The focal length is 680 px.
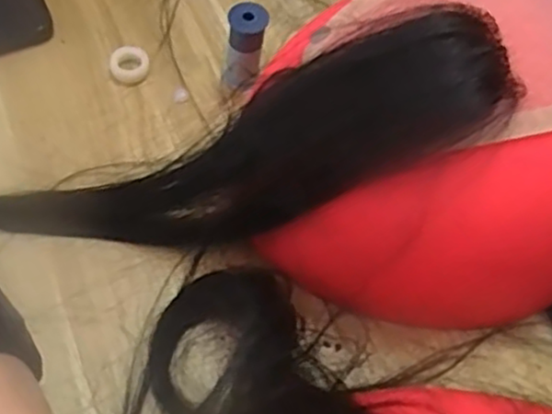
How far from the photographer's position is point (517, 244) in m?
0.282

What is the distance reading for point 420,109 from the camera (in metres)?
0.257

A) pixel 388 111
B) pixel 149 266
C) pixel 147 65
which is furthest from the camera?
pixel 147 65

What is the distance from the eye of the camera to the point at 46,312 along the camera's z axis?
32.2 cm

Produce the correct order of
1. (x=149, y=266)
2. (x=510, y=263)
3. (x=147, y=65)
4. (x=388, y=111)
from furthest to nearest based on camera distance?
(x=147, y=65) → (x=149, y=266) → (x=510, y=263) → (x=388, y=111)

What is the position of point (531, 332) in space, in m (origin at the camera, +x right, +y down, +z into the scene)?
(0.124, 0.061, 0.344)

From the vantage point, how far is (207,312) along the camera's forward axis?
0.328m

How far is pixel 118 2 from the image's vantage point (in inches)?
16.82

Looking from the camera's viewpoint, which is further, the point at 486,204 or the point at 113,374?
the point at 113,374

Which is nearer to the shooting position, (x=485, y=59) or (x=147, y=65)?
(x=485, y=59)

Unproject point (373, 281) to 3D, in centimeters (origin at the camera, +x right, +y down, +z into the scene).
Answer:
(4.0, 3.1, 29.0)

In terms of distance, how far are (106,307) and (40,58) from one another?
169 millimetres

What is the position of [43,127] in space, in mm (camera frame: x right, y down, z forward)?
(-133, -45, 375)

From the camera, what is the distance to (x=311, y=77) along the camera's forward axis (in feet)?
0.908

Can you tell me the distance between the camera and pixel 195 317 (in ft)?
1.071

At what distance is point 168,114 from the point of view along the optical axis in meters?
0.390

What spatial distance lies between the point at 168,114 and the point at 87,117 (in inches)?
1.83

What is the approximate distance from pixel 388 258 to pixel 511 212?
5.0 cm

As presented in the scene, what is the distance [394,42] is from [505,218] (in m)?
0.081

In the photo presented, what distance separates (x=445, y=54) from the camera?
0.260 metres

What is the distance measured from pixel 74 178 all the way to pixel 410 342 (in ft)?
0.632

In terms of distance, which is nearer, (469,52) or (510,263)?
(469,52)

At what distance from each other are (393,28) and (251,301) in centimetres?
14.2
